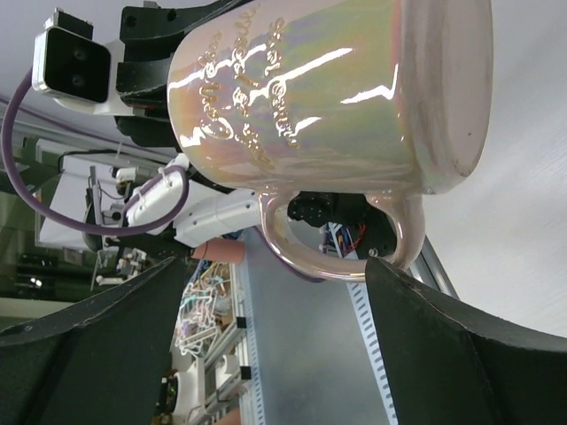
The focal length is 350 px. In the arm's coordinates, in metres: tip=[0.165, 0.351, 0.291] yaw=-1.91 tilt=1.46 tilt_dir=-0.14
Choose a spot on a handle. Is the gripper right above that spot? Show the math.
Handle: pixel (404, 212)
Where the gripper would land: (323, 271)
Offset right in the image ≈ 0.043 m
Offset up in the image ≈ 0.014 m
Image right, in the arm's axes = (cos(yaw), sin(yaw)) = (cos(-1.91), sin(-1.91)) = (-0.333, -0.943)
Image up, in the arm's axes = (-sin(yaw), cos(yaw)) = (0.943, -0.333)
Move = offset right × image right + offset up × image up = 0.043 × (-0.333, -0.943) + 0.014 × (0.943, -0.333) = (-0.001, -0.045) m
Goal = tip + move = (0.165, 0.351) + (-0.001, -0.045) = (0.164, 0.306) m
Length of the move = √((-0.001)² + (-0.045)²) = 0.045 m
Lined up (within 0.02 m)? 0.045 ≥ 0.02, so no
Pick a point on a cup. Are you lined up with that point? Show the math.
Cup: pixel (349, 96)
Where the gripper would land: (323, 271)
Offset right in the image ≈ 0.066 m
Offset up in the image ≈ 0.032 m
Image right, in the arm's axes = (cos(yaw), sin(yaw)) = (cos(-1.91), sin(-1.91)) = (-0.333, -0.943)
Image up, in the arm's axes = (-sin(yaw), cos(yaw)) = (0.943, -0.333)
Move = offset right × image right + offset up × image up = 0.066 × (-0.333, -0.943) + 0.032 × (0.943, -0.333) = (0.008, -0.073) m
Goal = tip + move = (0.165, 0.351) + (0.008, -0.073) = (0.173, 0.278) m
Length of the move = √(0.008² + (-0.073)²) = 0.073 m
Lined up (within 0.02 m)? 0.073 ≥ 0.02, so no
